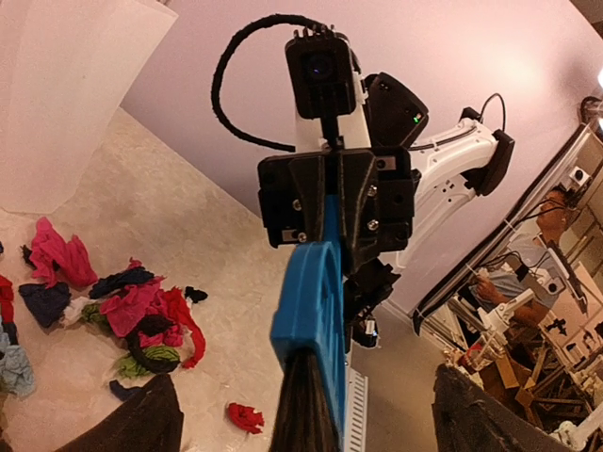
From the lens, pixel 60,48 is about 21.3 cm away.
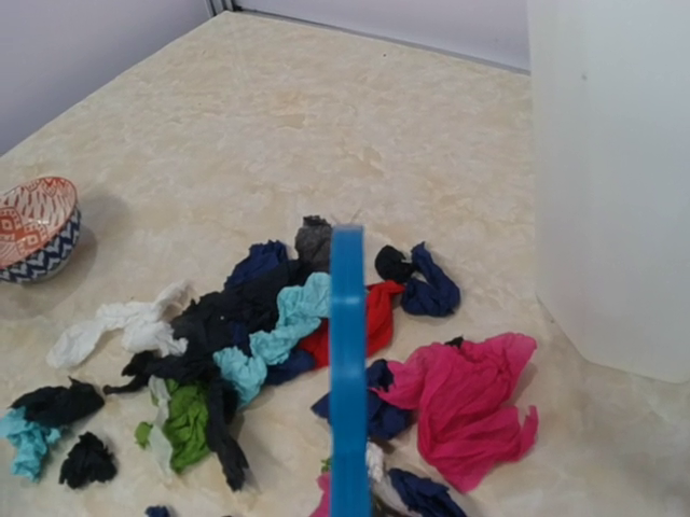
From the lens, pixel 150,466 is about 33.6 cm away.
